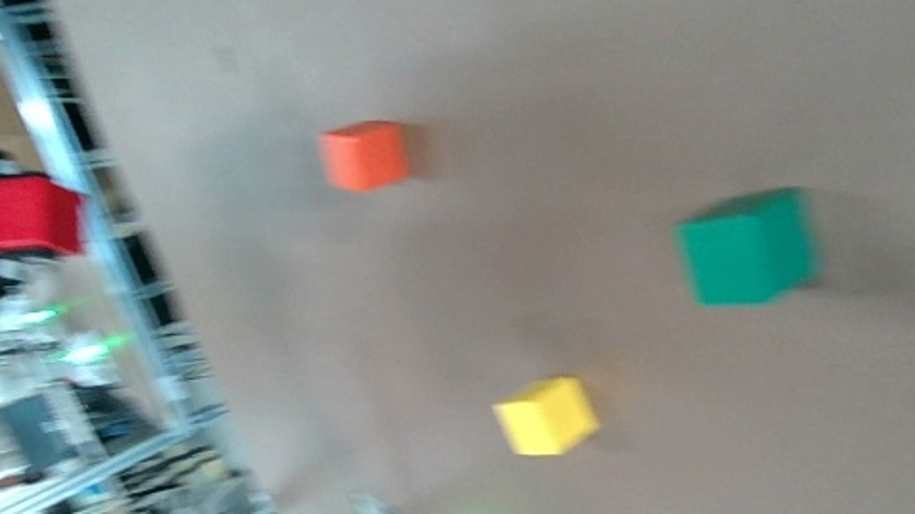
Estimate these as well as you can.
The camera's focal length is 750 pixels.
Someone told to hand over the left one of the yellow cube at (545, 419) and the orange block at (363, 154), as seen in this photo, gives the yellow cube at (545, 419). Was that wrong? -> Yes
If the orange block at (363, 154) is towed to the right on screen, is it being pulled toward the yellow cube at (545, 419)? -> Yes
